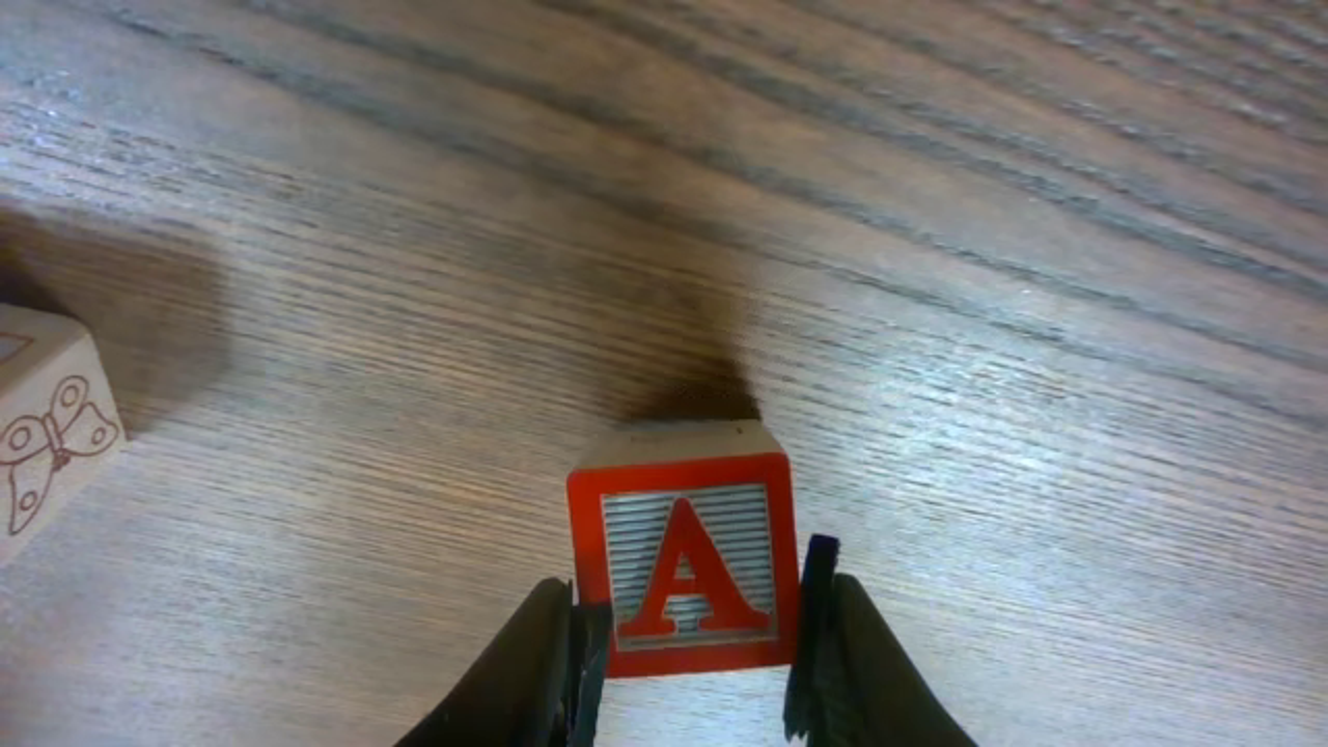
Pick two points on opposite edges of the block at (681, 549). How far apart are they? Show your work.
True size ≈ 3.0 cm
Endpoints: (575, 559), (795, 539)
Size in pixels = √((795 − 575)² + (559 − 539)²) = 221 px
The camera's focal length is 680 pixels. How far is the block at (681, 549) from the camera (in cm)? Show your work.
Distance = focal length × true size ÷ size in pixels = 680 × 3.0 ÷ 221 = 9.2 cm
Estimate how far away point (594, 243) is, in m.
0.10
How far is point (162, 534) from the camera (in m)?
0.15
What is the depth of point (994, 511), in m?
0.13
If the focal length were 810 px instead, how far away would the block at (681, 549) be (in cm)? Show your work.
Distance = focal length × true size ÷ size in pixels = 810 × 3.0 ÷ 221 = 11.0 cm
